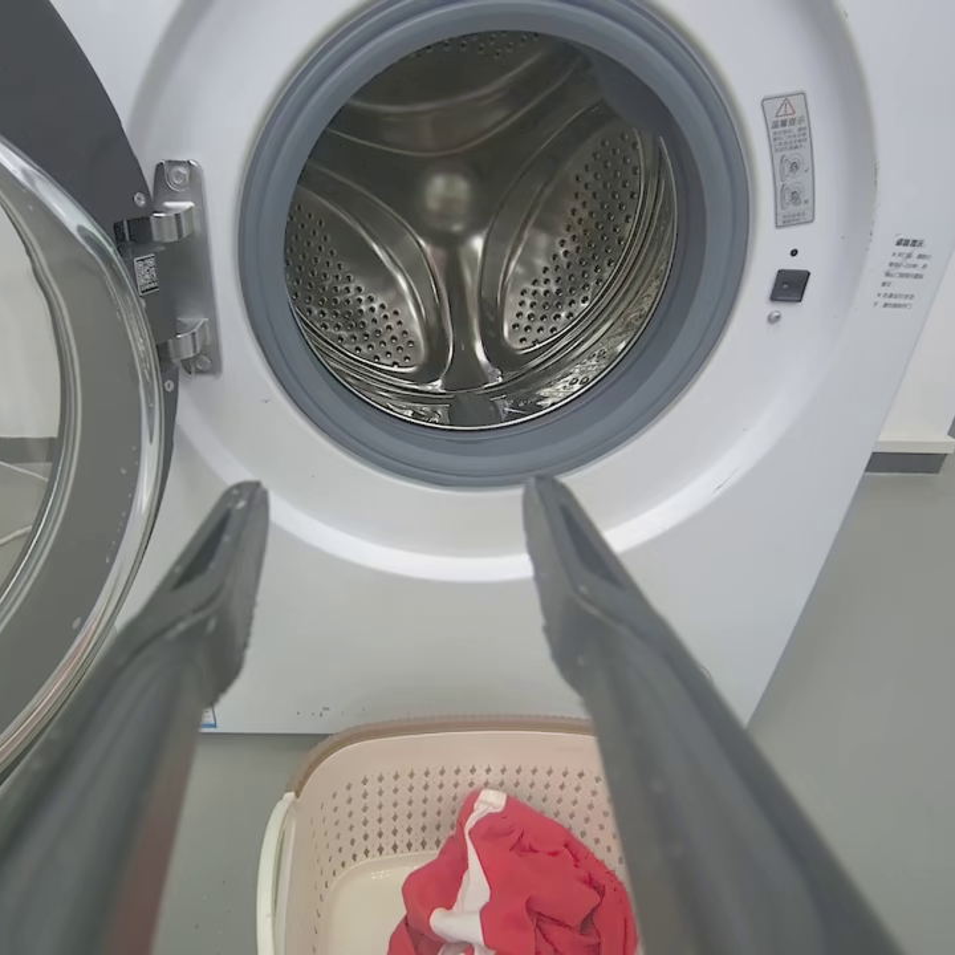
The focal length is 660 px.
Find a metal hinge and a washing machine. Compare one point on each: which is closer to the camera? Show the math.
Metal hinge: pixel (163, 236), depth ~ 39.9 cm
Washing machine: pixel (33, 267), depth ~ 29.7 cm
Compare the depths: 29.7 < 39.9
Answer: washing machine
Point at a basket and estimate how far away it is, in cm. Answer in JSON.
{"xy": [364, 817], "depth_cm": 53.7}
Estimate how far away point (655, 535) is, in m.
0.526
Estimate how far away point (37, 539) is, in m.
0.342
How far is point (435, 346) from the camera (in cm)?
86.2
